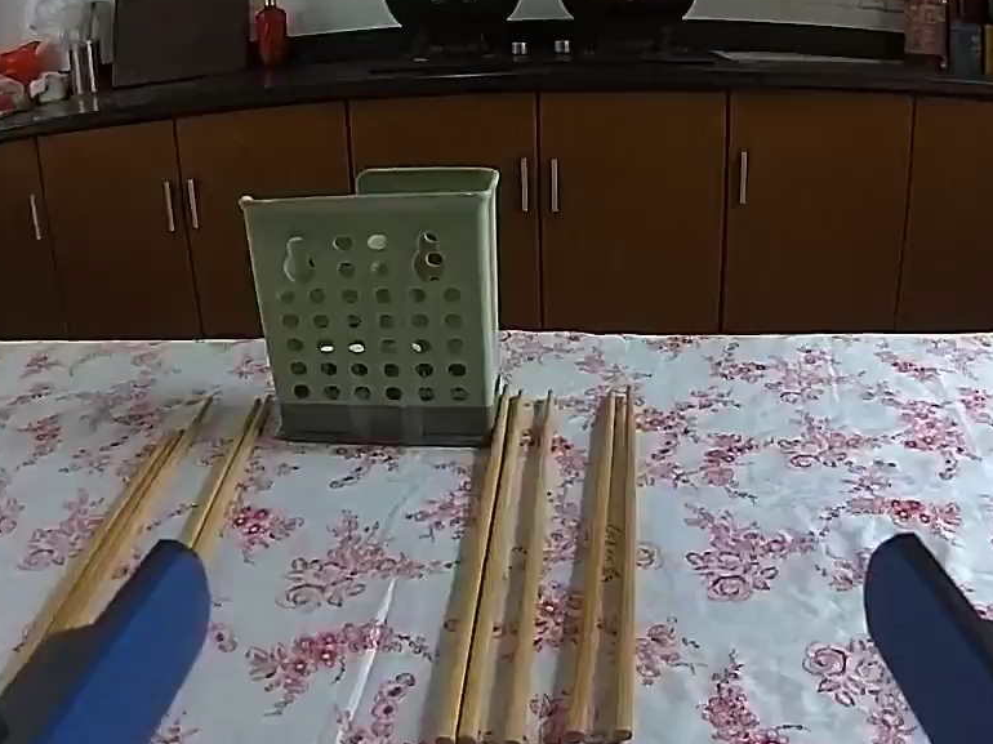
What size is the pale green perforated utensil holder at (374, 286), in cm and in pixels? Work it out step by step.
True size ≈ 15.3 cm
Edges: (369, 171), (372, 442)
Size in pixels = sqrt((372 - 369)^2 + (442 - 171)^2) = 271 px
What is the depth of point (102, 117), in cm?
147.4
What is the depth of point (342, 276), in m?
0.40
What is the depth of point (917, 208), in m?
1.55
